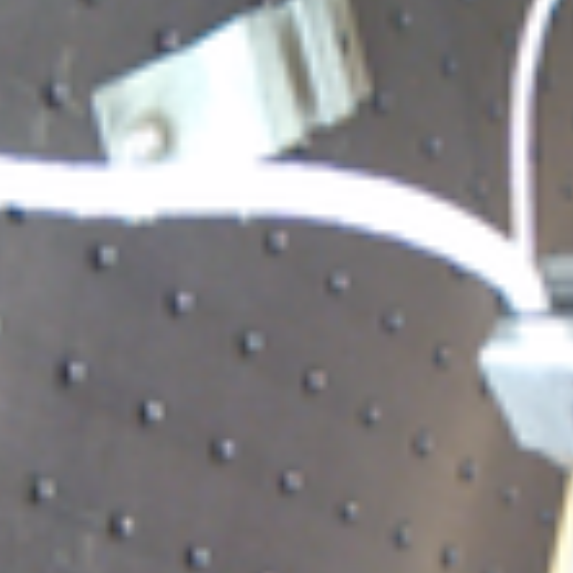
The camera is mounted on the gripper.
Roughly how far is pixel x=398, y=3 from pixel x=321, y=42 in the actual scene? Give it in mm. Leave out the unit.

64

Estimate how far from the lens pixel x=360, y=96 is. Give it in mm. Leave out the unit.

258

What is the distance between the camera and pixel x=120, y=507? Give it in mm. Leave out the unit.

216

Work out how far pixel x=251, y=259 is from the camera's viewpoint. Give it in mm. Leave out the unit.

240

